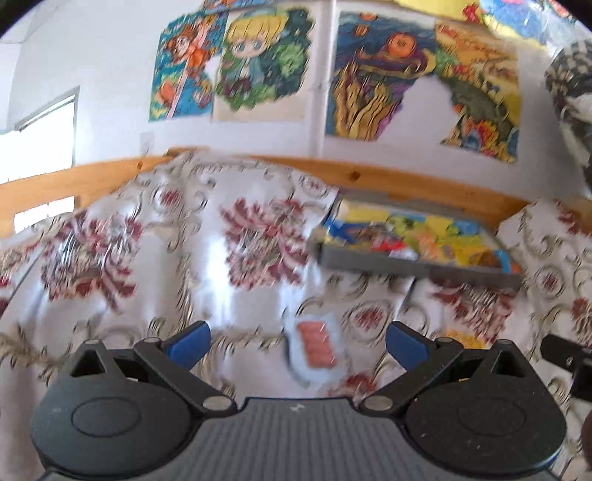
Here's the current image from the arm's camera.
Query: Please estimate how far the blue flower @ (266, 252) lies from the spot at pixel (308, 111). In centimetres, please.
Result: Can't see any blue flower
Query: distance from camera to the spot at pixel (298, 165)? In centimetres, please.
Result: 61.0
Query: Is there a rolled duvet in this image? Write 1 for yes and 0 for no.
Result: 0
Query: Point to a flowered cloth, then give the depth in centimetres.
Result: (147, 266), 32.2 cm
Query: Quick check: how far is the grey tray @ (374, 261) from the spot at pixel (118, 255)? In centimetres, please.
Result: 36.1
